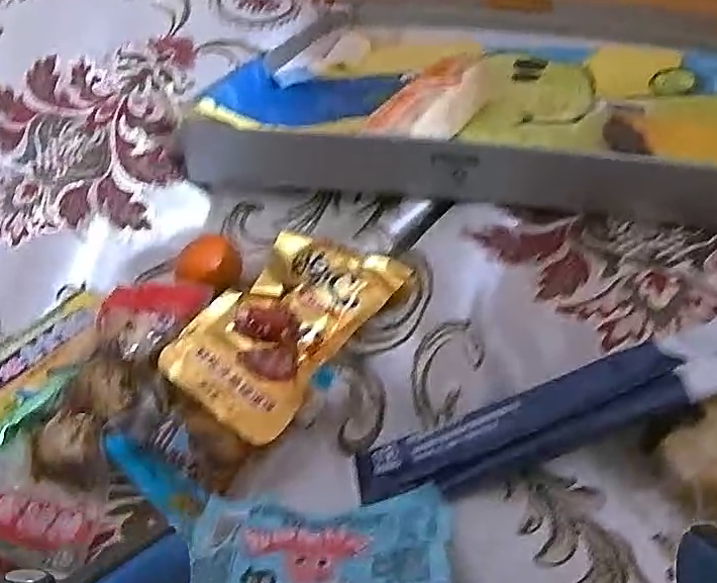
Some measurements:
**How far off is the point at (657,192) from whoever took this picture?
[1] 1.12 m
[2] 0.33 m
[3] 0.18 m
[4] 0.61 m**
2

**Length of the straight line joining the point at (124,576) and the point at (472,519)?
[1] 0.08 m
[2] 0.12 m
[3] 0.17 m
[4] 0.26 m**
3

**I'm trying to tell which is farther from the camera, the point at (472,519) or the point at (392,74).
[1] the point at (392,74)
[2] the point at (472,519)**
1

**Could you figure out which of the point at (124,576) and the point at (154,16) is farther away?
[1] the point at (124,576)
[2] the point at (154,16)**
2

